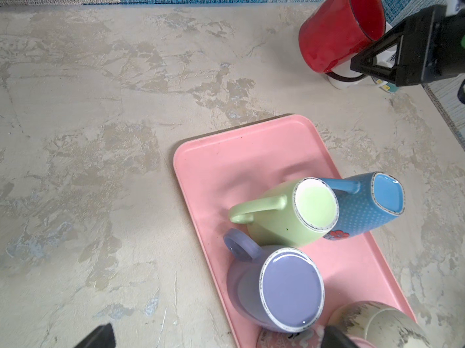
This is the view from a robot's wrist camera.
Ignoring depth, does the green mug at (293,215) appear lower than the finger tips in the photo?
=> Nope.
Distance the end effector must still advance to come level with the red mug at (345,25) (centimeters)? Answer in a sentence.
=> Depth-wise, along the approach, the red mug at (345,25) lies in front of the fingers by 31.2 cm.
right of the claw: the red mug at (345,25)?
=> yep
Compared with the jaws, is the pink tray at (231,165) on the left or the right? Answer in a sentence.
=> Aligning the TCP with the pink tray requires a shift to the right.
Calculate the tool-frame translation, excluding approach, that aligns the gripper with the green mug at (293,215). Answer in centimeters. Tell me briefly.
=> Shift 8.2 cm to the right and 4.0 cm down.
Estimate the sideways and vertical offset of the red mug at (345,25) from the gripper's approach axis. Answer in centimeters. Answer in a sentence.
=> Move the gripper 18.6 cm to the right and 14.3 cm up.
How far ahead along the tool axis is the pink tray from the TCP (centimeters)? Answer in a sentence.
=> Depth-wise, along the approach, the pink tray lies in front of the fingers by 26.5 cm.
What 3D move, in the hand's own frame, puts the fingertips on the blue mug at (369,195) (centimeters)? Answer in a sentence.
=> You'd move 18.6 cm to the right, 3.5 cm down and 17.0 cm forward.
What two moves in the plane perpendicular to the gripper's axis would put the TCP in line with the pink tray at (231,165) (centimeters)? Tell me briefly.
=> Move 2.6 cm to the right and 3.5 cm down.
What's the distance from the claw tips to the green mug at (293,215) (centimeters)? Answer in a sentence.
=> The Euclidean distance from the gripper fingertips to the green mug at (293,215) is 16.4 cm.
